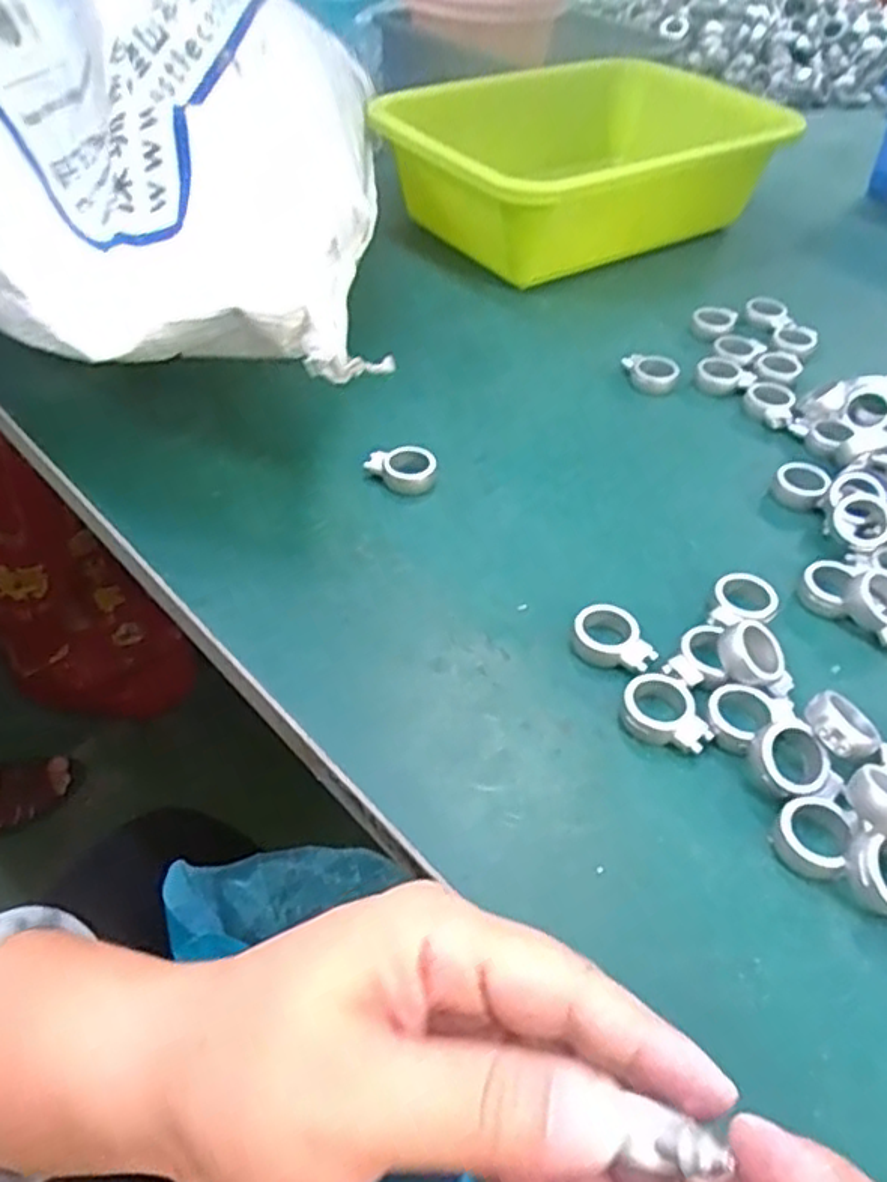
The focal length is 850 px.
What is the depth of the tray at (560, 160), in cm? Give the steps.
Edges: (400, 193), (804, 125)
True size ≈ 30.1 cm
Size in the image = √((804 - 400)² + (193 - 125)²) = 410 px
Depth = focal length × true size / size in the image = 850 × 30.1 / 410 = 62.4 cm
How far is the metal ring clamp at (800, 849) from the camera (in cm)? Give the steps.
Edges: (812, 796), (812, 881)
True size ≈ 2.8 cm
Size in the image = 881 - 796 = 85 px
Depth = focal length × true size / size in the image = 850 × 2.8 / 85 = 28.0 cm
